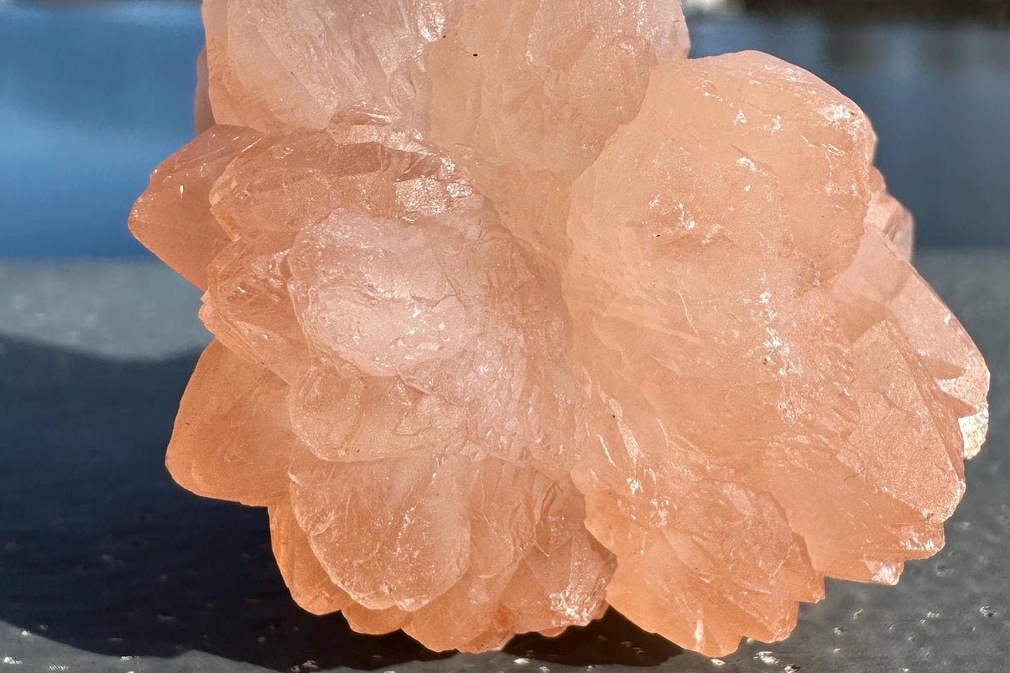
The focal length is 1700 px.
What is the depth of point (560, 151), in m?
0.122
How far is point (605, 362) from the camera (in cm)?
12.2
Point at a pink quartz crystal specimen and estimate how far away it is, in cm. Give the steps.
Location: (544, 295)
Endpoints: (208, 63), (939, 547)
Span in pixels = sqrt((939 - 208)^2 + (547 - 63)^2) = 877 px
True span: about 6.3 cm
Depth = focal length * true span / span in pixels = 1700 * 6.3 / 877 = 12.2 cm
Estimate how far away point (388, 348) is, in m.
0.117
